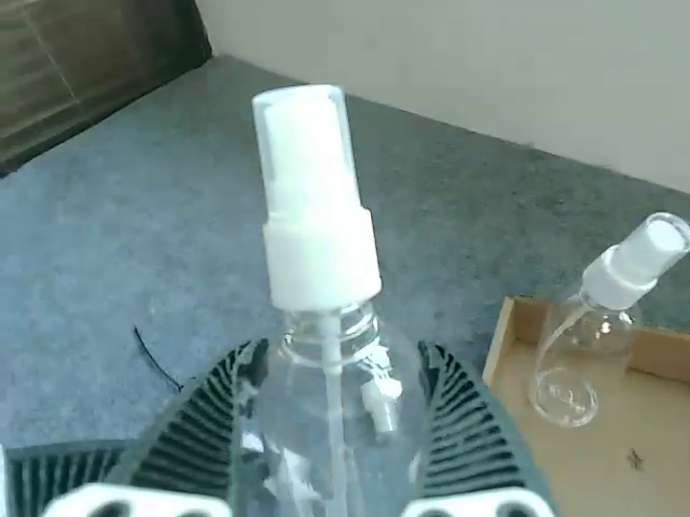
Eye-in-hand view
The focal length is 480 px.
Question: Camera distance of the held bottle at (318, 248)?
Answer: 0.10 meters

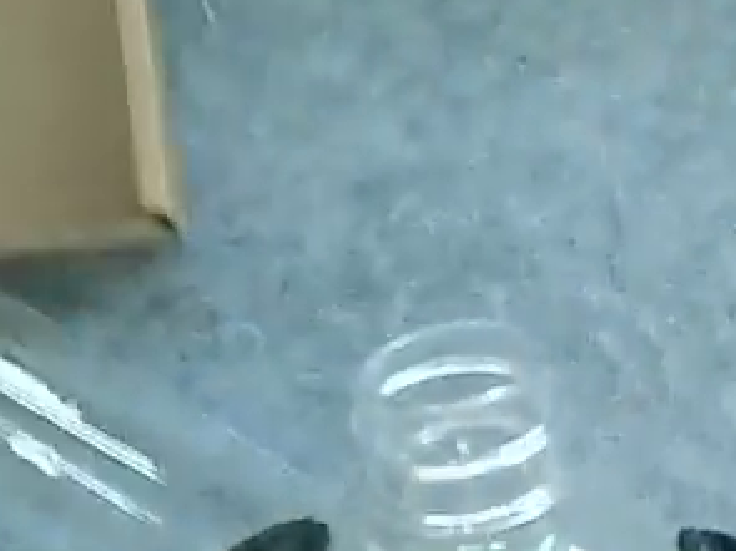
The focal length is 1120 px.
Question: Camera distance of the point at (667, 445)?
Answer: 0.27 meters

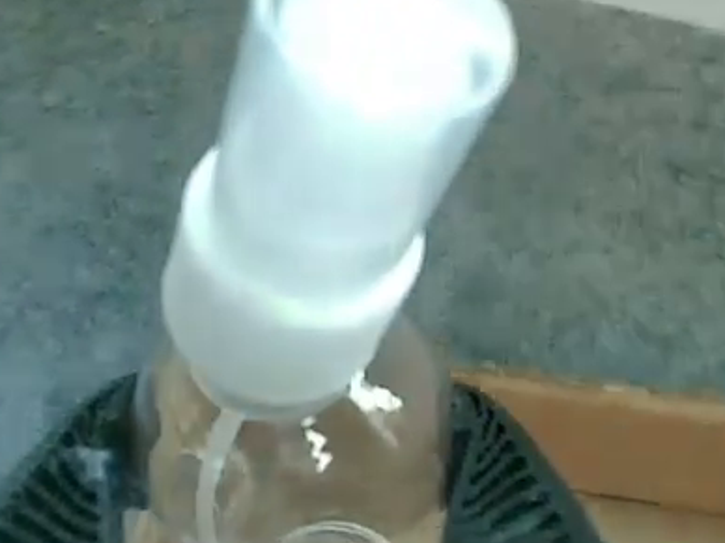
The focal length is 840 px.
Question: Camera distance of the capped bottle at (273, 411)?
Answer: 0.10 meters

